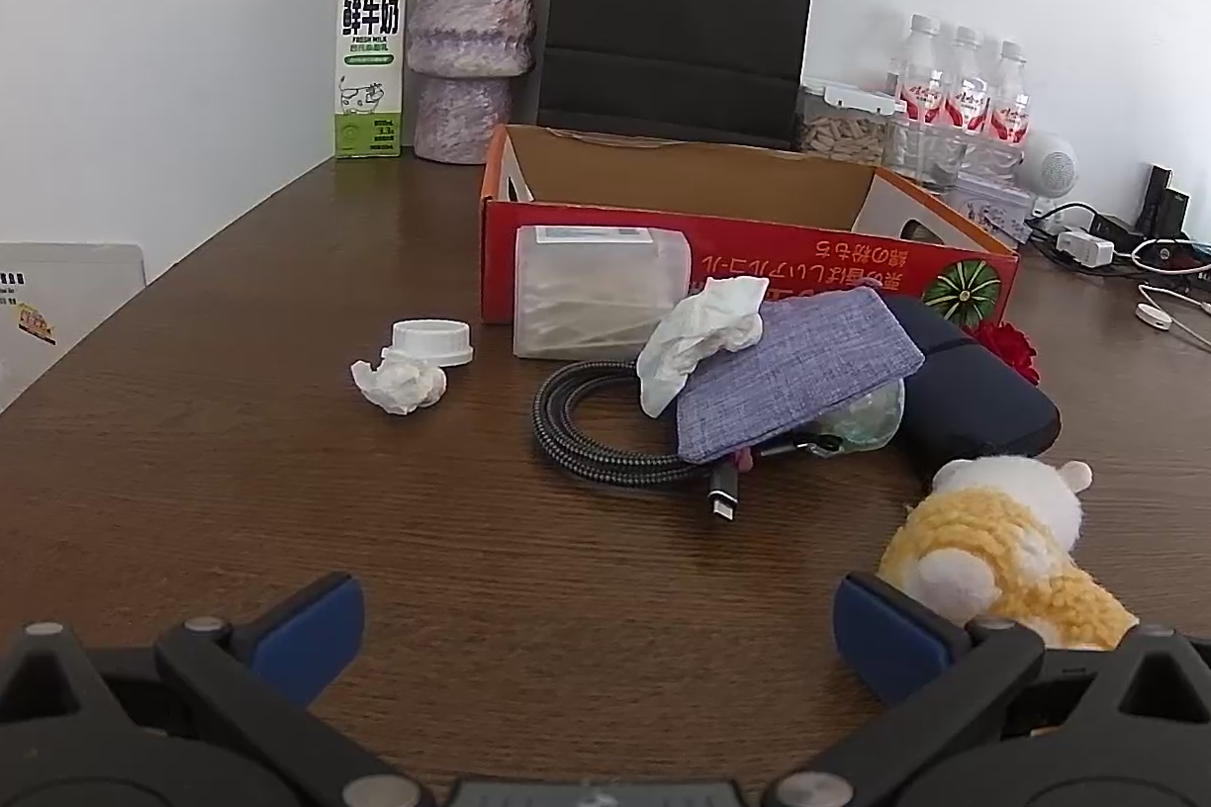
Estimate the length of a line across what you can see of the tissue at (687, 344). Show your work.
Actual size ≈ 7.0 cm
Edge pixels: (640, 380), (768, 285)
Size in the image = √((768 − 640)² + (380 − 285)²) = 159 px
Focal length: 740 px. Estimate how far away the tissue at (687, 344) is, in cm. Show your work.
Distance = focal length × actual size ÷ size in the image = 740 × 7.0 ÷ 159 = 32.6 cm
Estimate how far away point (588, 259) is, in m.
0.344
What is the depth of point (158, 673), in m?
0.079
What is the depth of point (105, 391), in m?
0.314
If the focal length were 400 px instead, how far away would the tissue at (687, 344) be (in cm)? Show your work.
Distance = focal length × actual size ÷ size in the image = 400 × 7.0 ÷ 159 = 17.6 cm
